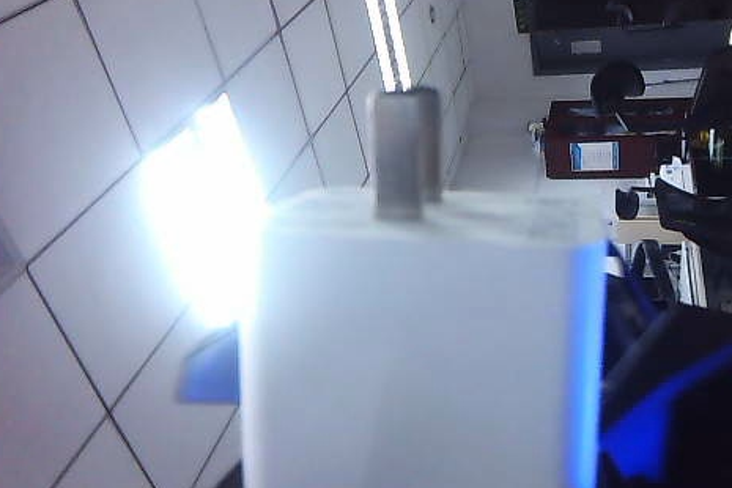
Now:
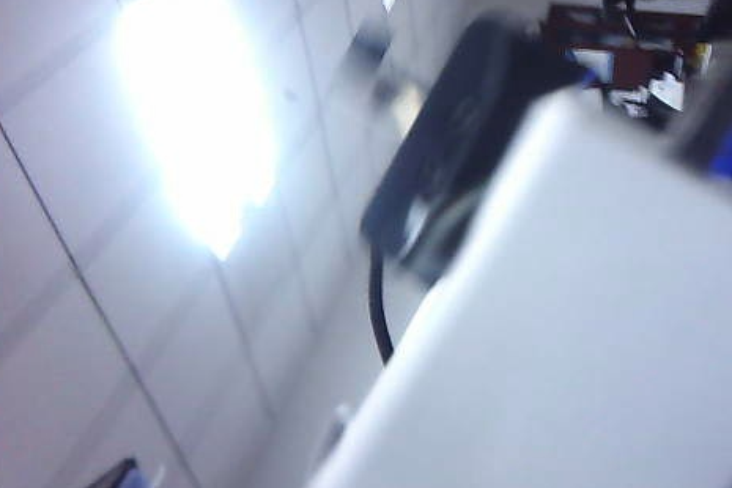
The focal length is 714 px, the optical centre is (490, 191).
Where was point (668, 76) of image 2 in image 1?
[675, 159]
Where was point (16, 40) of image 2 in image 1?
[44, 195]
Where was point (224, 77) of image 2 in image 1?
[242, 208]
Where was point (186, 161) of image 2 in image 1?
[210, 293]
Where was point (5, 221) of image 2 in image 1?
[37, 371]
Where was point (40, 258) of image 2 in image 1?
[71, 405]
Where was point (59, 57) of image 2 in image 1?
[84, 207]
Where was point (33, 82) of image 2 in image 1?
[61, 233]
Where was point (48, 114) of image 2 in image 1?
[75, 262]
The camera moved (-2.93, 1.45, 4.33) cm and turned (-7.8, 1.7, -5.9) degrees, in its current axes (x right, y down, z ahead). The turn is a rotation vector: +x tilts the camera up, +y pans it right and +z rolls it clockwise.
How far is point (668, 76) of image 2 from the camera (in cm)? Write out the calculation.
Same point in image 1: (675, 159)
Lens distortion: small
With the camera's turn undone = (675, 159) rotated by (7.8, -1.7, 5.9) degrees = (662, 80)
Shift in x = 662 − 668 = -6 px, too small to triangulate
Estimated depth ≈ 462.1 cm
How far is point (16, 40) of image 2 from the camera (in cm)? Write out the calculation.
Same point in image 1: (44, 195)
Lens distortion: small
With the camera's turn undone = (44, 195) rotated by (7.8, -1.7, 5.9) degrees = (15, 48)
Shift in y = 48 − 40 = 8 px, too small to triangulate
Estimated depth ≈ 195.7 cm
